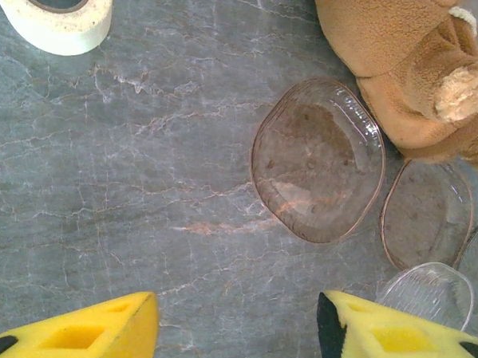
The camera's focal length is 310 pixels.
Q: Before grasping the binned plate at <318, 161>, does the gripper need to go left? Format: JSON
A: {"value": false}
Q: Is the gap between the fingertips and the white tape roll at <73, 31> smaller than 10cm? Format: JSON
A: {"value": false}
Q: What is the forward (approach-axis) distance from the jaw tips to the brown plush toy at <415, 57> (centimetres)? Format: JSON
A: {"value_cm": 19.7}
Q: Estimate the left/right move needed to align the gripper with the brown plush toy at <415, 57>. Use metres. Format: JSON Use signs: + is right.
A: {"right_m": 0.138}
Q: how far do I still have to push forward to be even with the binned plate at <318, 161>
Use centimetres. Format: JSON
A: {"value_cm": 22.5}
